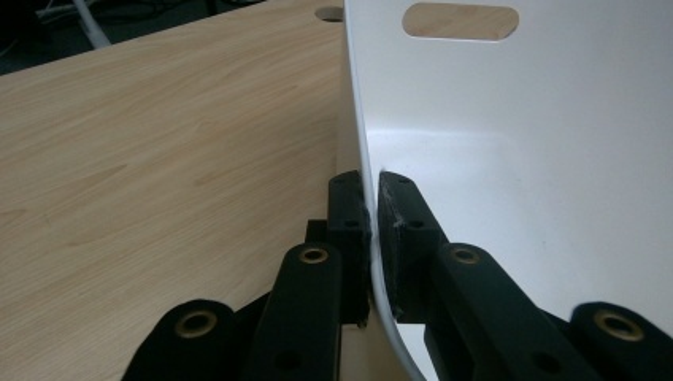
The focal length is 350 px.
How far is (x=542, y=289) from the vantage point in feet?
0.756

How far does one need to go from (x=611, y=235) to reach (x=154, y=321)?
30.2cm

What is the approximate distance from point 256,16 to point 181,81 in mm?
162

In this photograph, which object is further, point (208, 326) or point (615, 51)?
point (615, 51)

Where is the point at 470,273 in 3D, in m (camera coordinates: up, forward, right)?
(-0.016, 0.067, 0.026)

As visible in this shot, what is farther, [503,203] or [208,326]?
[503,203]

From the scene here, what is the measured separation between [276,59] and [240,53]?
0.044m

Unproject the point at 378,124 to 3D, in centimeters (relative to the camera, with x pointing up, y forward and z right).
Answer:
(6.0, 31.4, 3.8)

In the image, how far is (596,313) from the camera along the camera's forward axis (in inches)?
2.39

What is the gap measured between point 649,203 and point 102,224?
36.6 centimetres

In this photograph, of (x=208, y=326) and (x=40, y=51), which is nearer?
(x=208, y=326)

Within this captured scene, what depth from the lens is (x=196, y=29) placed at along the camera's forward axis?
0.424 meters

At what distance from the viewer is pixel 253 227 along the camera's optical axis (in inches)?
9.73

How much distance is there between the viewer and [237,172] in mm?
280

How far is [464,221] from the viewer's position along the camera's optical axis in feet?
0.850

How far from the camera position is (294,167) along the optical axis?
28.6 cm

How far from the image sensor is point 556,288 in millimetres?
233
